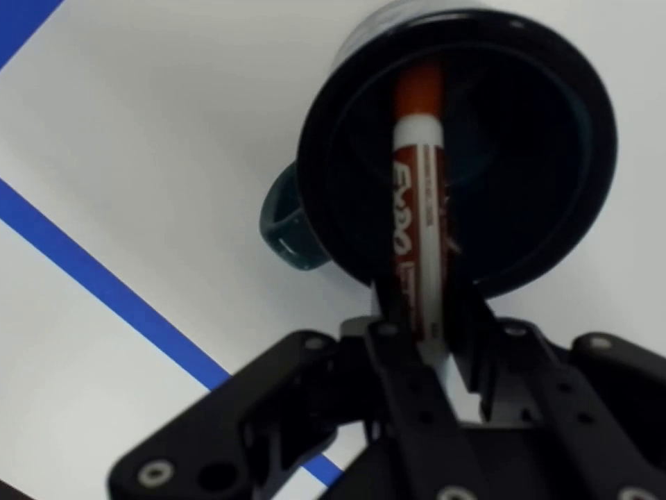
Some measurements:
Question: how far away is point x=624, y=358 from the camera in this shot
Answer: From the look of it, point x=624, y=358 is 115 mm from the camera.

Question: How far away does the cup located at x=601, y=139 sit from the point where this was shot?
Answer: The camera depth at the cup located at x=601, y=139 is 163 mm.

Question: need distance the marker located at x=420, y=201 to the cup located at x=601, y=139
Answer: The distance separating the marker located at x=420, y=201 and the cup located at x=601, y=139 is roughly 60 mm.

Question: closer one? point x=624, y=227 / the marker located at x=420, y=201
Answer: Looking at point x=624, y=227 and the marker located at x=420, y=201, what sits nearer the lens is the marker located at x=420, y=201.

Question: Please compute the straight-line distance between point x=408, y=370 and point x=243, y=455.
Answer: A string stretched from point x=408, y=370 to point x=243, y=455 would measure 36 mm.

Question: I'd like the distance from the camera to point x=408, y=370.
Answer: The distance between the camera and point x=408, y=370 comes out to 103 mm.

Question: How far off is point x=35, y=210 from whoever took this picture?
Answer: The camera sees point x=35, y=210 at a depth of 290 mm.

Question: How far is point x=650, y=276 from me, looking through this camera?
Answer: From where the picture was taken, point x=650, y=276 is about 290 mm away.

